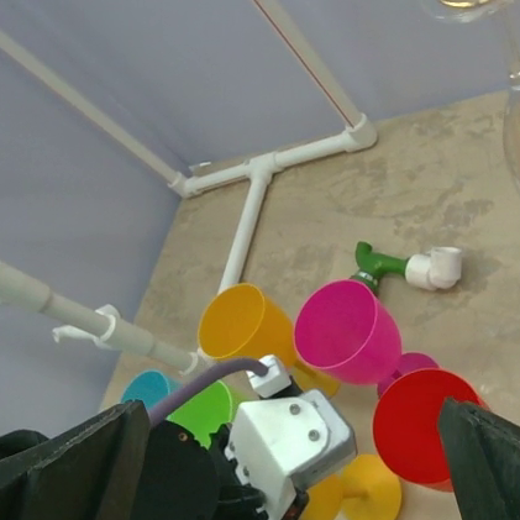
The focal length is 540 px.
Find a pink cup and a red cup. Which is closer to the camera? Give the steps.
Pink cup: at (347, 334), depth ≈ 52.1 cm
Red cup: at (405, 432), depth ≈ 40.5 cm
Compare the depths: 40.5 < 52.1
Closer: red cup
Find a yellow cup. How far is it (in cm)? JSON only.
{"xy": [235, 318], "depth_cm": 58.0}
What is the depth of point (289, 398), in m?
0.30
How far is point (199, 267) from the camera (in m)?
0.89
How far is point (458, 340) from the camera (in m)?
0.57
